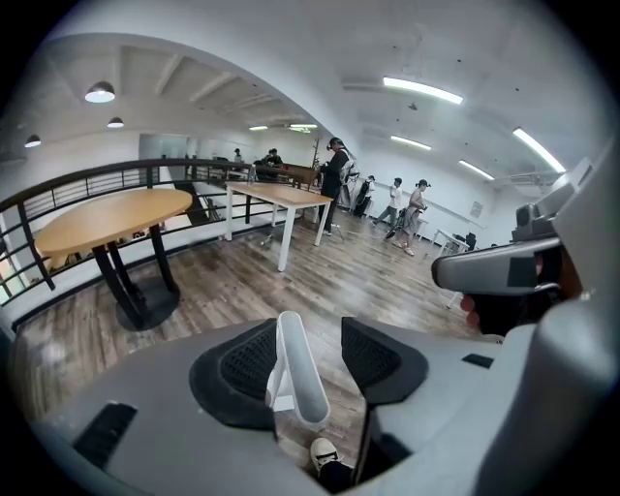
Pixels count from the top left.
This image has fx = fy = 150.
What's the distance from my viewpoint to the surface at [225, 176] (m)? 4.38
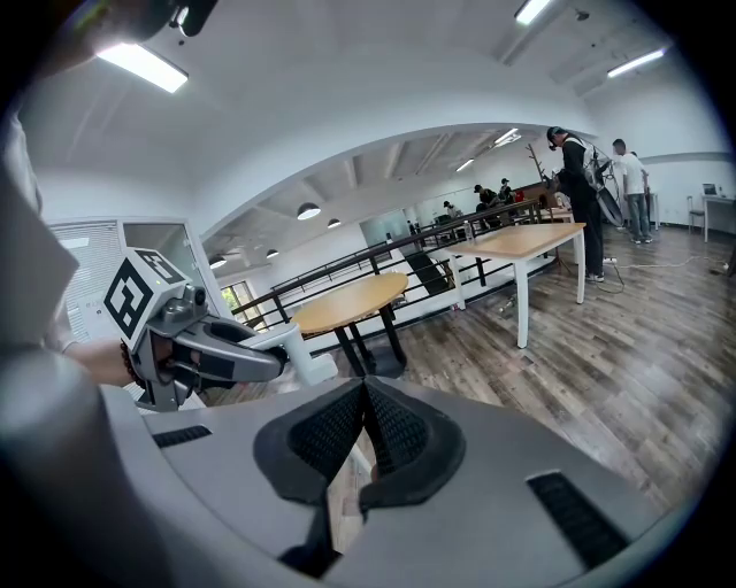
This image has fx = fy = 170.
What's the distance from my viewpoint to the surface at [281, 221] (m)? 6.21
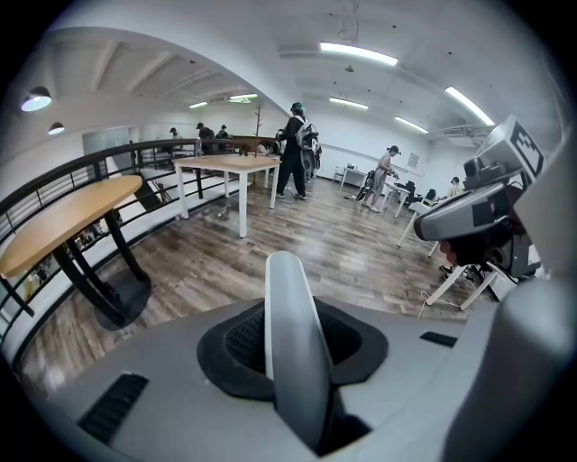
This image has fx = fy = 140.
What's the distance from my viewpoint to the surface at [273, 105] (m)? 2.94
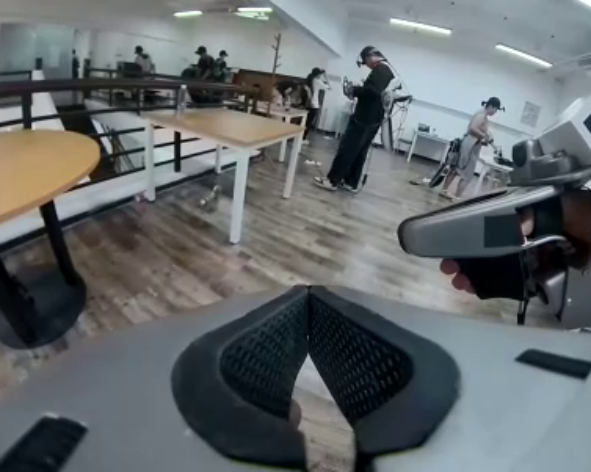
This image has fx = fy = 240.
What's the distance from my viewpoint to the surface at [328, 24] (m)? 3.51
